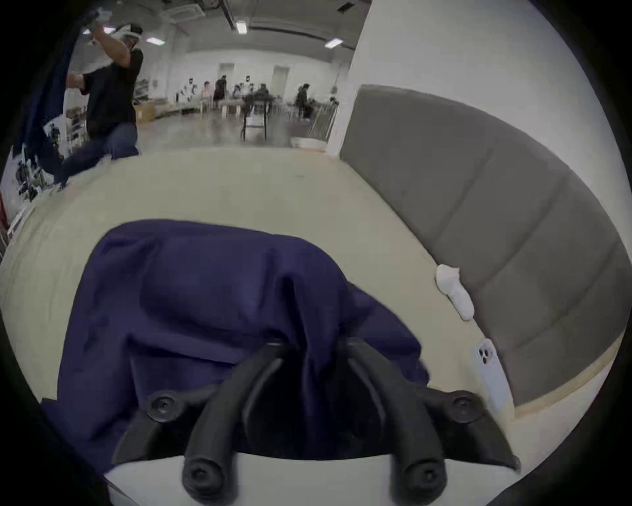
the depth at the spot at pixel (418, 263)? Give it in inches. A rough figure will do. 15 inches
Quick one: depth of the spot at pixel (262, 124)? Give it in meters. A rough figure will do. 2.23 meters
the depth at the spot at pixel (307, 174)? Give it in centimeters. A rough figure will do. 56 centimeters
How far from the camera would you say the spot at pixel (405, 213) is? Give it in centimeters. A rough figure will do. 49 centimeters
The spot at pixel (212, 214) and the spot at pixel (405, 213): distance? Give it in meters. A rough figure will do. 0.49 meters
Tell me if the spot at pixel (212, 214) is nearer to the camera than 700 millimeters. Yes
